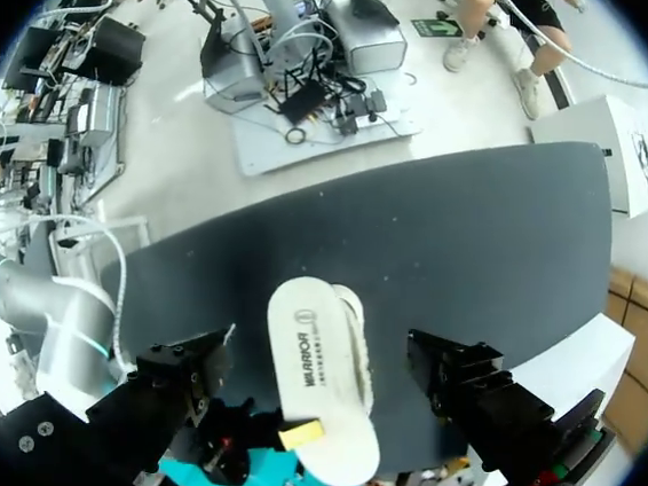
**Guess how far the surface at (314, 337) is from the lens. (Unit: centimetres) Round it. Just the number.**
18

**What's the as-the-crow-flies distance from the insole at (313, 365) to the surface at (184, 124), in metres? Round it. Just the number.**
1.40

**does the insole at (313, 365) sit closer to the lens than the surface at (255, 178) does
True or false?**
true

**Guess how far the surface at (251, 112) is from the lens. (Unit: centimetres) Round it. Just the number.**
93

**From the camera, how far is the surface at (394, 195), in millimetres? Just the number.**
291

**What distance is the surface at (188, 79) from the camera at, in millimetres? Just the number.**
1030

